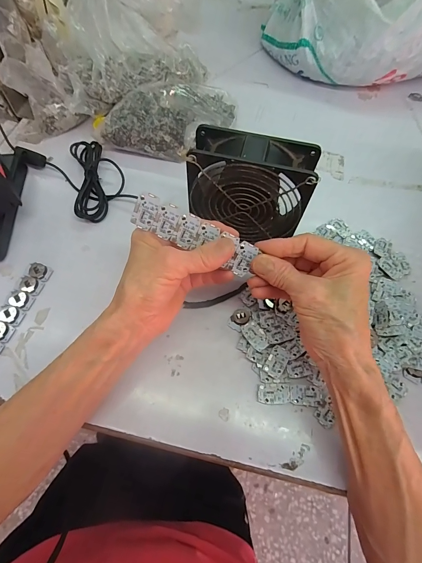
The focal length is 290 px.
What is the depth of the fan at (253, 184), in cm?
30.5
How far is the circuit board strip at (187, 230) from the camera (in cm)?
23.9
